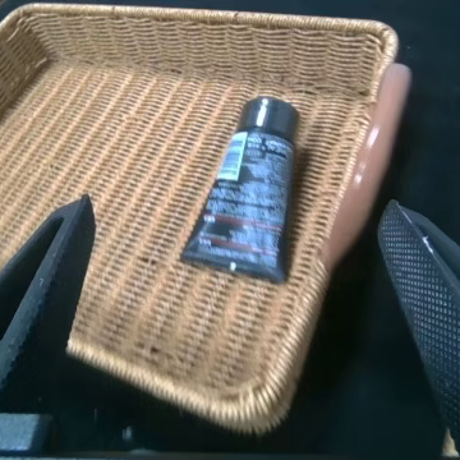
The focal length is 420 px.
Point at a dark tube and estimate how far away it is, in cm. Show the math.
Pixel: (247, 191)
Endpoints: (232, 271), (271, 97)
Apparent size = √((271 - 232)² + (271 - 97)²) = 178 px
Actual size ≈ 12.7 cm
Depth = focal length × actual size / apparent size = 420 × 12.7 / 178 = 30.0 cm
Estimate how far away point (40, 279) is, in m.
0.092
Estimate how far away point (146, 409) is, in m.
0.263
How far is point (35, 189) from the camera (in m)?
0.380
